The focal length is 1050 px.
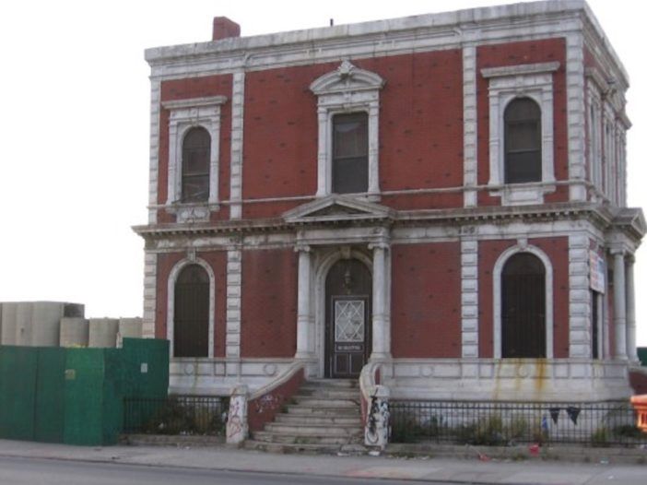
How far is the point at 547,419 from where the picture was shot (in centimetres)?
2623

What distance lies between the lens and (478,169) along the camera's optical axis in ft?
93.7

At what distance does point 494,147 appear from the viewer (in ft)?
93.1

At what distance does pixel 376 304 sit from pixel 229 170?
6.56 m

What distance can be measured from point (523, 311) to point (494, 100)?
18.8 feet

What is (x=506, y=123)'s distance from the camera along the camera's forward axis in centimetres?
2858

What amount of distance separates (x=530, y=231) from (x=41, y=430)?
551 inches

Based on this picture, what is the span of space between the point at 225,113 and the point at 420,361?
385 inches

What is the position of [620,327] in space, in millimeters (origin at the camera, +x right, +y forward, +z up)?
(8700, 30781, -2495)

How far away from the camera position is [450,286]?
2852cm

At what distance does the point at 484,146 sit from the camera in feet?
93.8

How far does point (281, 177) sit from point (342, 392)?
22.3 ft

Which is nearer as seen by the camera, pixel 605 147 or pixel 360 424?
pixel 360 424

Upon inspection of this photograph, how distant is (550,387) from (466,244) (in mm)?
4389

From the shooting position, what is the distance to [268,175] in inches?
1230

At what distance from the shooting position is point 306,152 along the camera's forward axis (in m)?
30.8

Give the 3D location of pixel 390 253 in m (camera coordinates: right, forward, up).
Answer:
(1.85, 29.14, -0.29)

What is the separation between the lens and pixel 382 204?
96.9 ft

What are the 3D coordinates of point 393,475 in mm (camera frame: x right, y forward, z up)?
(1380, 20859, -4616)
